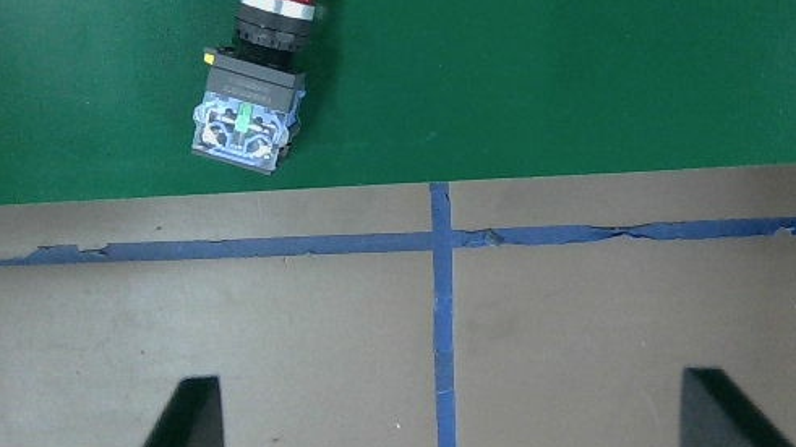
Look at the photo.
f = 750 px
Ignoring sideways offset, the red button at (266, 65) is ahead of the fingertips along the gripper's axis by fourteen centimetres.
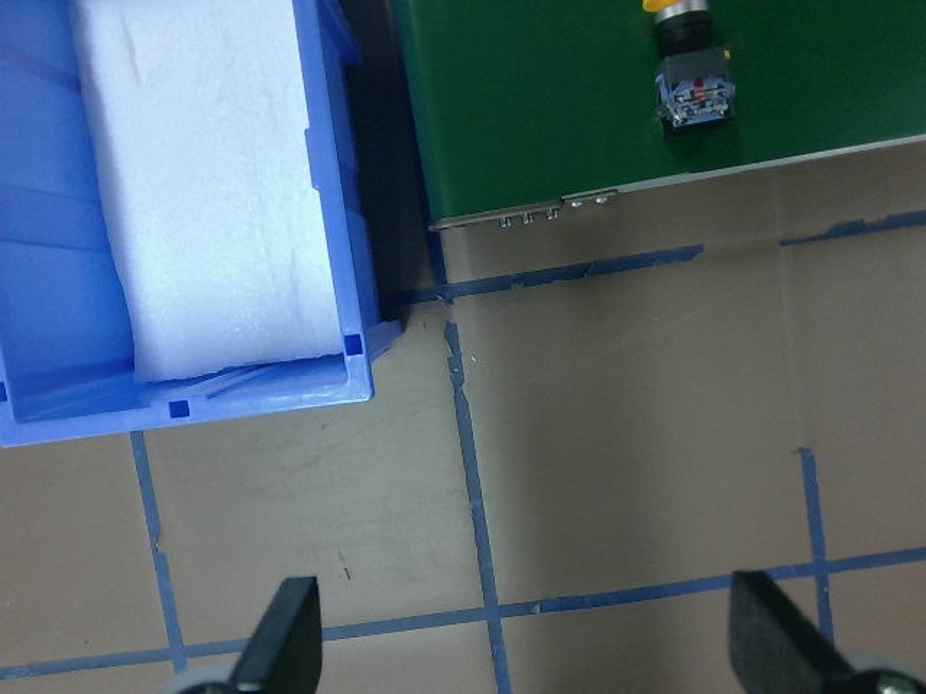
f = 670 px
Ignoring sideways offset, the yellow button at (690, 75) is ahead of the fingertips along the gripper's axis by twenty-three centimetres.
